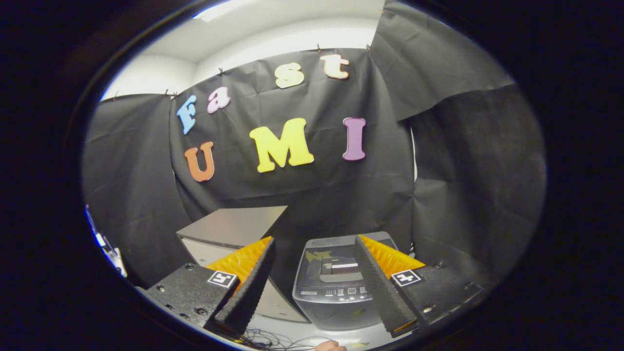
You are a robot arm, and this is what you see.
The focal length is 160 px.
Estimate how far from the lens the point at (255,274) is. Use centimetres. -> 8.0 centimetres
In this picture, how far from the camera is the point at (348,219), in centimetres? -> 82.5 centimetres
What's the depth of the point at (347,137) in this frame, in centimetres? -> 73.8 centimetres
